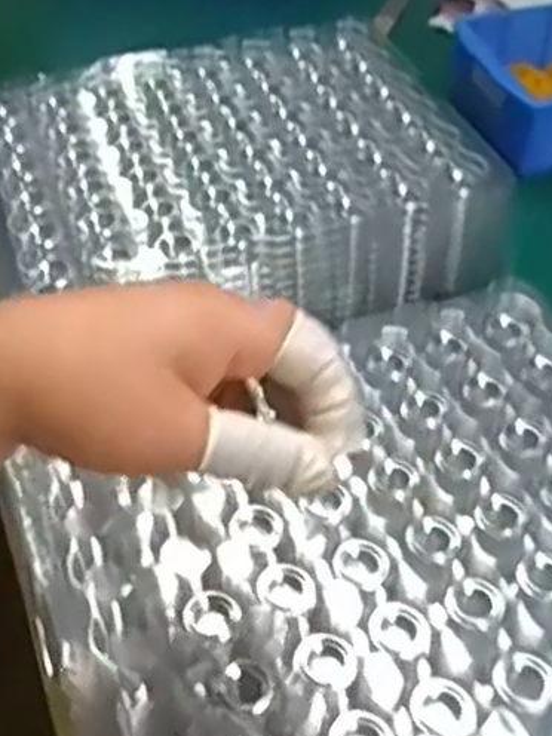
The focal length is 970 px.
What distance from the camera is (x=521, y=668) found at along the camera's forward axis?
370 mm

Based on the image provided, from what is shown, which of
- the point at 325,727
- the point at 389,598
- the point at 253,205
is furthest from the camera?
the point at 253,205

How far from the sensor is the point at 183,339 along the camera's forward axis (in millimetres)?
272

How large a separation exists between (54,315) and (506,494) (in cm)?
23.5

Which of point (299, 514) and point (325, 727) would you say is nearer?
point (325, 727)

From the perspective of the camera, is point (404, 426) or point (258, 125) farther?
point (258, 125)

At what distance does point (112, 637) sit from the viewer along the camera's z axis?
379mm

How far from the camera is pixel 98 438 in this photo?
0.269m

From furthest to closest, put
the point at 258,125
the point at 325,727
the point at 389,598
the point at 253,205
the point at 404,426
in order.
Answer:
1. the point at 258,125
2. the point at 253,205
3. the point at 404,426
4. the point at 389,598
5. the point at 325,727

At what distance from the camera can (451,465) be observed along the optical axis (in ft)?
1.444

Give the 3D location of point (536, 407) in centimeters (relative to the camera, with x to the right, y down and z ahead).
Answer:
(12.1, 1.8, 46.6)

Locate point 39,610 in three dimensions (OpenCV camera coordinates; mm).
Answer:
(-96, 99, 390)

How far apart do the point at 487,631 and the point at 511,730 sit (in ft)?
0.128

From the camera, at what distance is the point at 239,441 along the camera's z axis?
282mm

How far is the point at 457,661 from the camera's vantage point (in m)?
0.372

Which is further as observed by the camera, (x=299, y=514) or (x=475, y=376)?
(x=475, y=376)

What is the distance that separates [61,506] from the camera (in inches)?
16.49

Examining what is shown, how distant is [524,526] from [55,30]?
0.979 metres

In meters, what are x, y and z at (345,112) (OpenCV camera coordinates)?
(0.043, -0.160, 0.607)

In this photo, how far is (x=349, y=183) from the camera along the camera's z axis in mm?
552

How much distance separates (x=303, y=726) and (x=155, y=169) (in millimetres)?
332

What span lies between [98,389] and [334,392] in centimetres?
7.5

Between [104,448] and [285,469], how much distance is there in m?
0.054
